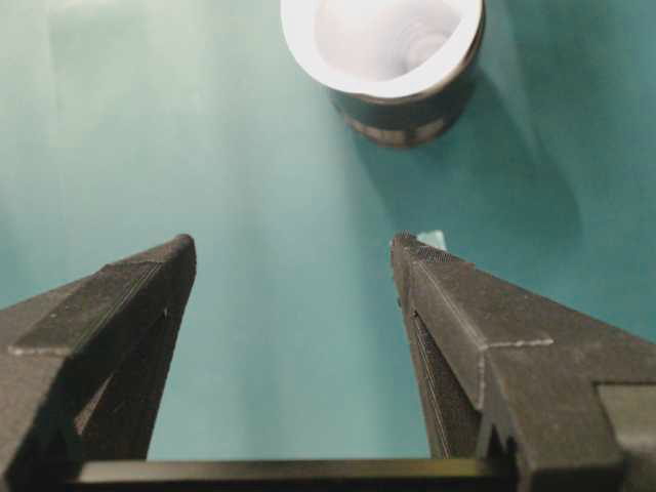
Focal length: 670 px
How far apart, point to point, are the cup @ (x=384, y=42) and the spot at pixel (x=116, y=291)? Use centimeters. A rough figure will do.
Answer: 23 centimeters
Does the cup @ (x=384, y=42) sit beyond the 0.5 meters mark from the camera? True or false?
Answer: false
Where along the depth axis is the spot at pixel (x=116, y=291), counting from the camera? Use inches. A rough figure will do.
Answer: 4 inches
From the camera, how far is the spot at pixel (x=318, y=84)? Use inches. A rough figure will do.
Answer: 13 inches
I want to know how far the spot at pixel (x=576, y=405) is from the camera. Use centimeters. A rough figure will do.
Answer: 7 centimeters
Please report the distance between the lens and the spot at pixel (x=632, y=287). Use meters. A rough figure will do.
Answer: 0.30 meters
